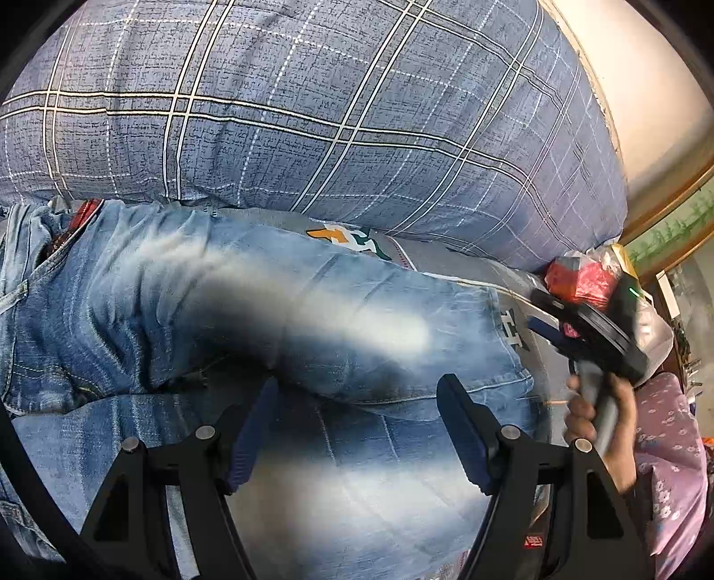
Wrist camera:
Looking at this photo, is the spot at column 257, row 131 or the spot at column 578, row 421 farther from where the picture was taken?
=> the spot at column 578, row 421
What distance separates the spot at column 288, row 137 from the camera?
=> 20.7 cm
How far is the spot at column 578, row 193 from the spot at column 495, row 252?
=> 27.5 cm
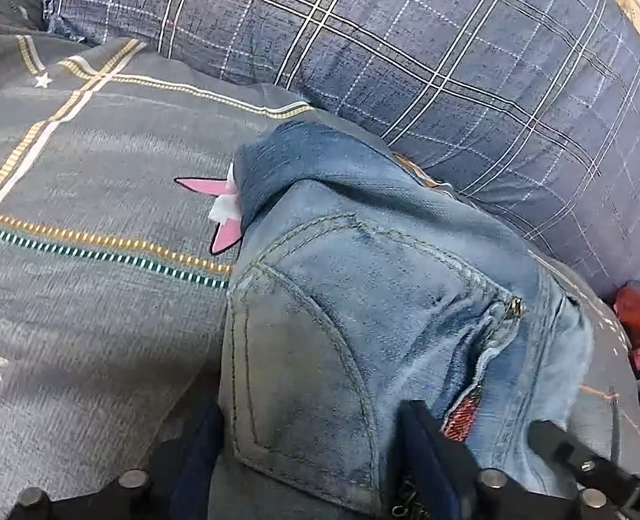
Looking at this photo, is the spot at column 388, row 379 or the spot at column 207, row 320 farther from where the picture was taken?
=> the spot at column 207, row 320
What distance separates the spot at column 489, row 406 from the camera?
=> 12.0 cm
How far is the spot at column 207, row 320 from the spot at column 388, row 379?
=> 9.3 cm
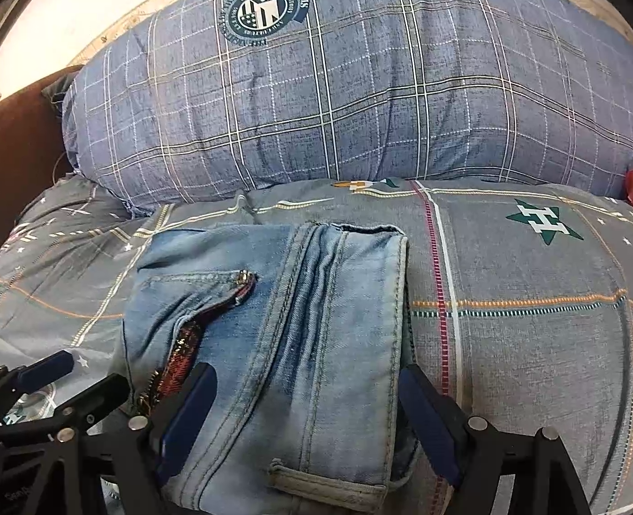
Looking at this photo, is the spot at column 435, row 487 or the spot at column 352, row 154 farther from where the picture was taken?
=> the spot at column 352, row 154
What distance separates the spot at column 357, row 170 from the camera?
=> 43.8 cm
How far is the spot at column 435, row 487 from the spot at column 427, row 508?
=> 1.5 cm
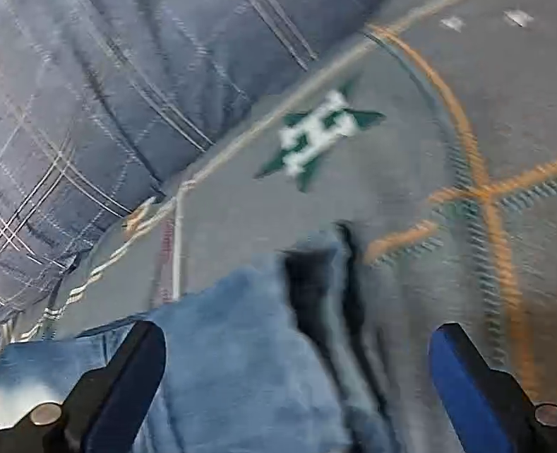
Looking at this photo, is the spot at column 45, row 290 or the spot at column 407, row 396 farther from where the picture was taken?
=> the spot at column 45, row 290
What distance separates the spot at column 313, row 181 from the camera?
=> 24.5 cm
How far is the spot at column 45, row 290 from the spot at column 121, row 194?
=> 21.5 cm
